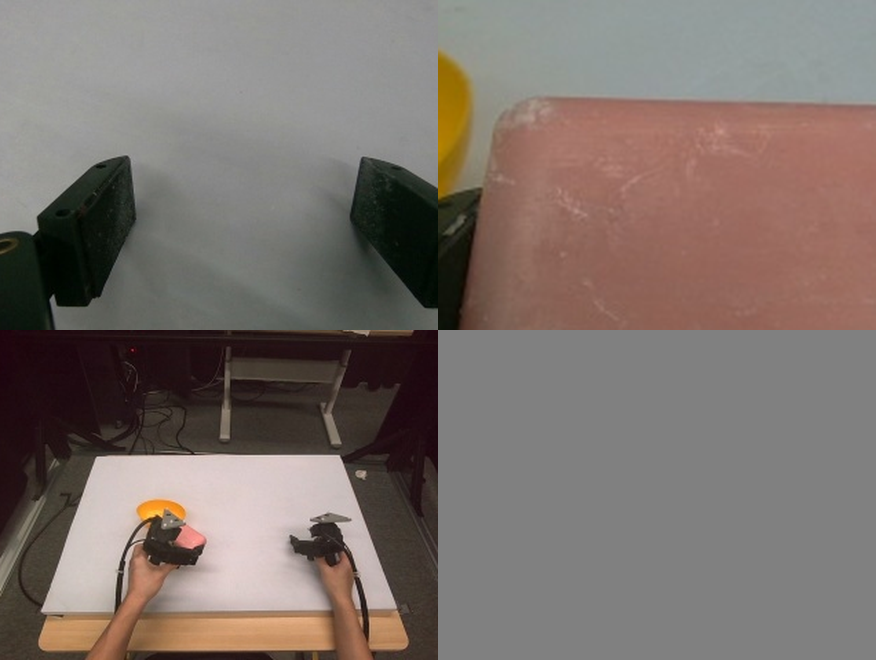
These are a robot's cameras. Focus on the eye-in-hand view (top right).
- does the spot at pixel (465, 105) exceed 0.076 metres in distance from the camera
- yes
